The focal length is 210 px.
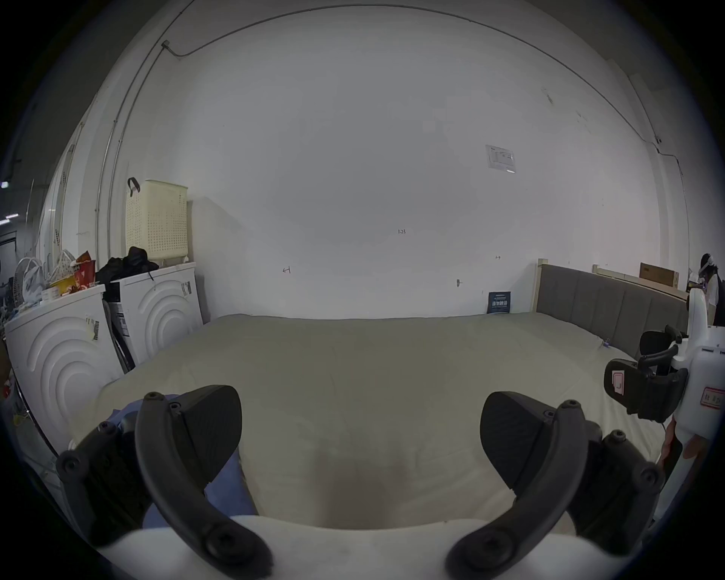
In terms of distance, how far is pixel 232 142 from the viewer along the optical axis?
0.977 metres

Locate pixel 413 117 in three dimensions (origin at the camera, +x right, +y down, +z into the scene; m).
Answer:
(0.291, -1.009, 0.954)

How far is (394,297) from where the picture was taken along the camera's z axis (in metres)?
1.179

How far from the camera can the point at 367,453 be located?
339 mm

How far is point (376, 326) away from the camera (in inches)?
41.00

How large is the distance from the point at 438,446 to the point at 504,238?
1.220m

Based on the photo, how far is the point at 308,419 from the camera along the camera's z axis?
430mm

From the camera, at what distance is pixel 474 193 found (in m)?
1.052

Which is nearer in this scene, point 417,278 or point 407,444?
point 407,444

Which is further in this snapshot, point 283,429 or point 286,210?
point 286,210

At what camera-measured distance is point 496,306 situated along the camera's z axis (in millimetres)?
1185

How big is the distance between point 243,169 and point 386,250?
99.5cm

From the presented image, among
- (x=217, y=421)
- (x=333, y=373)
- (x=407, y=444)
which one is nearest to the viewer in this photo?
(x=217, y=421)

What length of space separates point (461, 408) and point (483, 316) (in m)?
0.817

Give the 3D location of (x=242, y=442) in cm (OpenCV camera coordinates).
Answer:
(-25.6, 32.1, 33.2)

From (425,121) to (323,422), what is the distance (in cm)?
146.8

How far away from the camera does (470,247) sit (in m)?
1.119

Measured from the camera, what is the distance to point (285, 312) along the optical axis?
1.203 metres

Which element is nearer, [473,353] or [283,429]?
[283,429]

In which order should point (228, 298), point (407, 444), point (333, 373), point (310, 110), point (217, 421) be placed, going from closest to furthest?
1. point (217, 421)
2. point (407, 444)
3. point (333, 373)
4. point (310, 110)
5. point (228, 298)

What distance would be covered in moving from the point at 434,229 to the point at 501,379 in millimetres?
837

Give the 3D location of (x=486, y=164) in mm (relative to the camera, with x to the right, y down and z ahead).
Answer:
(745, -767, 1006)

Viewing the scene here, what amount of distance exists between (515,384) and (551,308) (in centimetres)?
81.7
